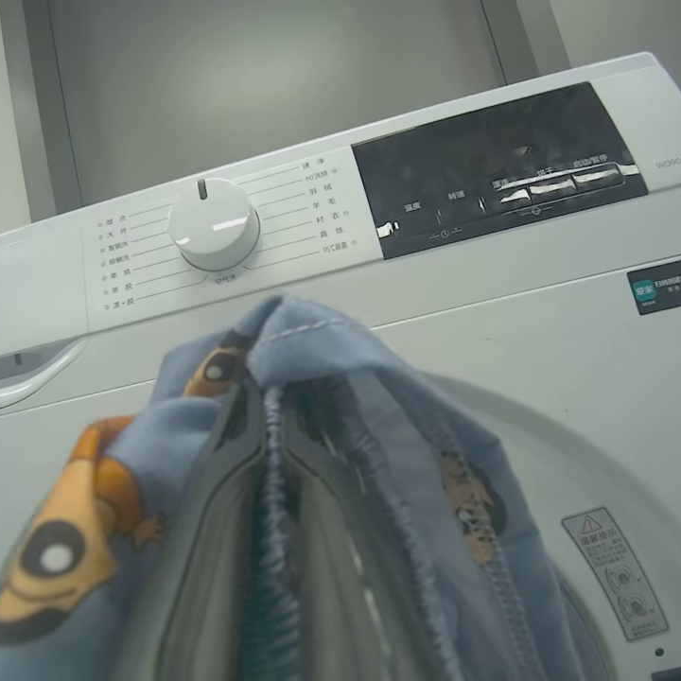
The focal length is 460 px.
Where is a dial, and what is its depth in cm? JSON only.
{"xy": [211, 218], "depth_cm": 28.9}
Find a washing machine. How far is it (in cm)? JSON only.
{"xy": [606, 270], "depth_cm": 26.6}
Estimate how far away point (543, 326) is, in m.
0.26
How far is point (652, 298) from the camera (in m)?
0.26
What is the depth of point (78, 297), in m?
0.31
